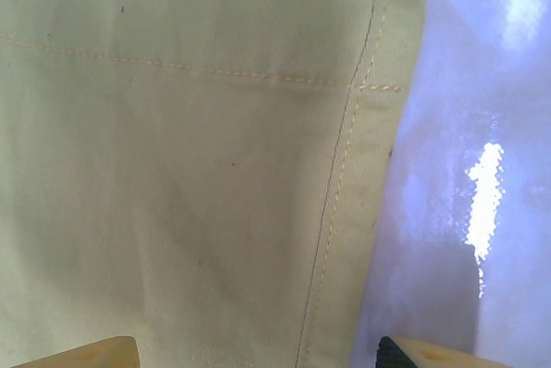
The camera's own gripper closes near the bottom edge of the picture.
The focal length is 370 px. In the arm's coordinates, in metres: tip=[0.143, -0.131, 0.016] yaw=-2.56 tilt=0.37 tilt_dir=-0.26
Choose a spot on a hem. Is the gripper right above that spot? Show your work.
Hem: pixel (361, 174)
Where the gripper would land: (272, 328)
Offset right in the image ≈ 0.023 m
Offset up in the image ≈ 0.045 m
Image right, in the arm's axes = (cos(yaw), sin(yaw)) = (cos(-2.56), sin(-2.56)) = (-0.836, -0.549)
Image up, in the arm's axes = (-sin(yaw), cos(yaw)) = (0.549, -0.836)
Move = offset right × image right + offset up × image up = 0.023 × (-0.836, -0.549) + 0.045 × (0.549, -0.836) = (0.005, -0.050) m
Target = tip + move = (0.143, -0.131) + (0.005, -0.050) = (0.148, -0.181) m
Length of the move = √(0.005² + (-0.050)²) = 0.050 m
Lined up (within 0.02 m)? 0.050 ≥ 0.02, so no
